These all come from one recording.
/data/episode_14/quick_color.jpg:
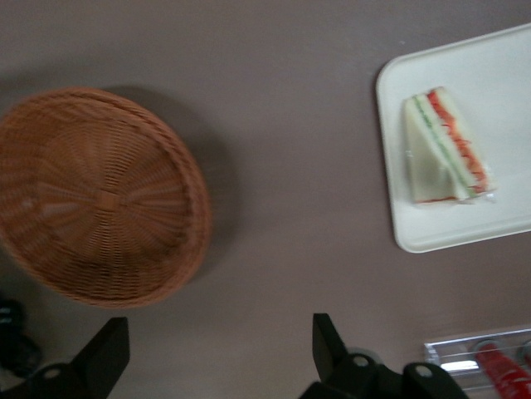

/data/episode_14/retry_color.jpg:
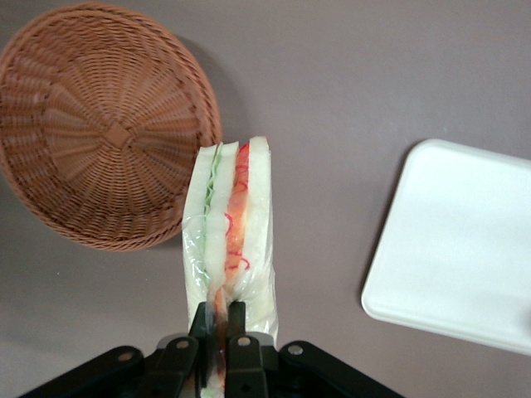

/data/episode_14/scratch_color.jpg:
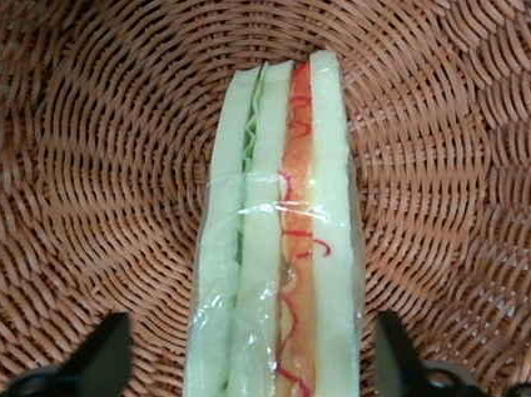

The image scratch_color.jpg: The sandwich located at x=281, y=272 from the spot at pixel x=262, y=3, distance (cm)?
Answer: 12.9
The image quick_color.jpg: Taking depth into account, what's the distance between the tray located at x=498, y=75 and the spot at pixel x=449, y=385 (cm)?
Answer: 43.6
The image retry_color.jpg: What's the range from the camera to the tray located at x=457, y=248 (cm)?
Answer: 45.0
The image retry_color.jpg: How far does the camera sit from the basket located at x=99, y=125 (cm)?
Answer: 42.6
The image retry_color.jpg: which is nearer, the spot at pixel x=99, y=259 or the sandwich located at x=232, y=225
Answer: sandwich located at x=232, y=225
